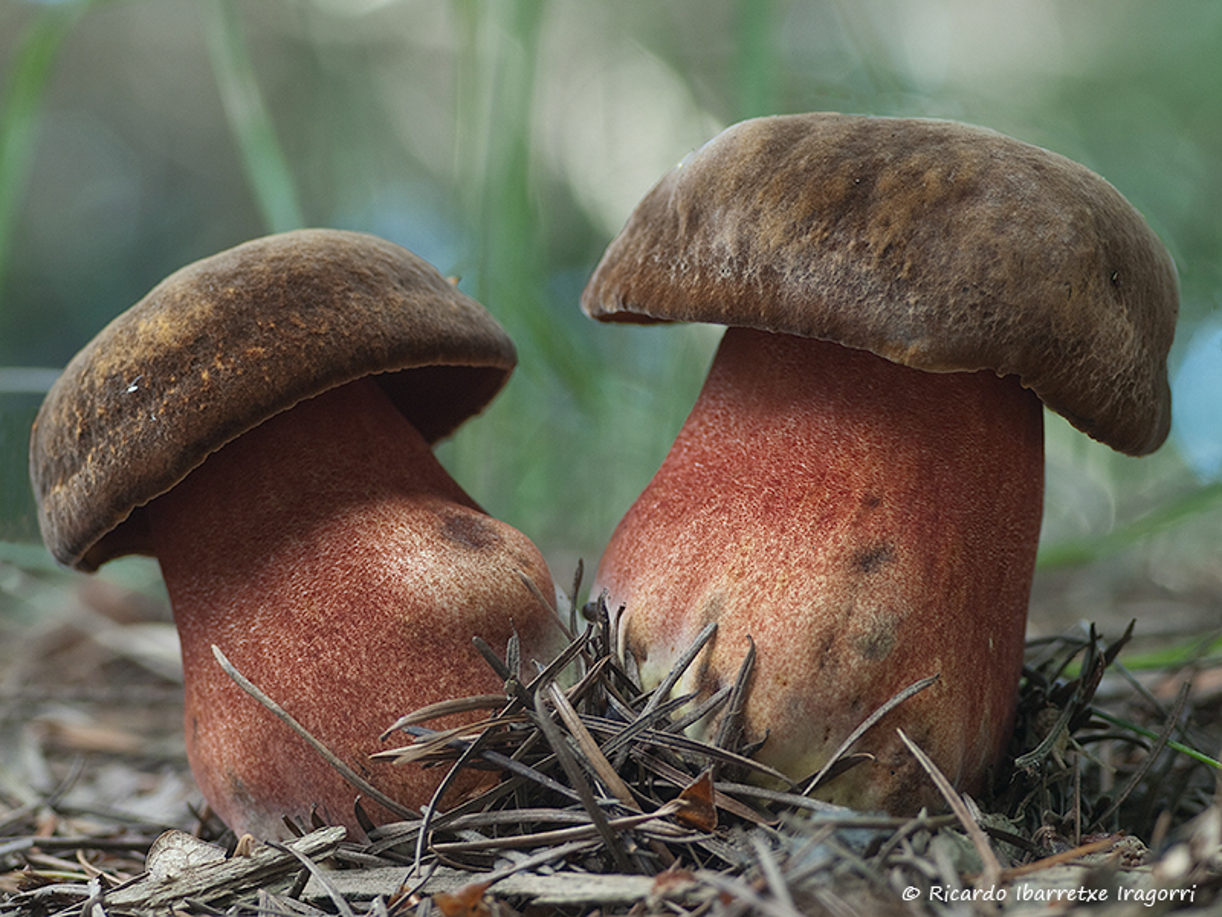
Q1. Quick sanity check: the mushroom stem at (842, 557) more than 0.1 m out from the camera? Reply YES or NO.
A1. YES

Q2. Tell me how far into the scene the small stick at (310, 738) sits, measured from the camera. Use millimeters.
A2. I'd say 181 mm.

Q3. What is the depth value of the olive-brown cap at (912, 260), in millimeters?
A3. Depth: 168 mm.

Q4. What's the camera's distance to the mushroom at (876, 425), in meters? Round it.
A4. The mushroom at (876, 425) sits about 0.19 m away.

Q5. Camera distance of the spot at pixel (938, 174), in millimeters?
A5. Somewhere near 173 mm.

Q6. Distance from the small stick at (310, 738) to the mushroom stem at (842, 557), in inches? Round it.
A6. Estimated: 3 in.

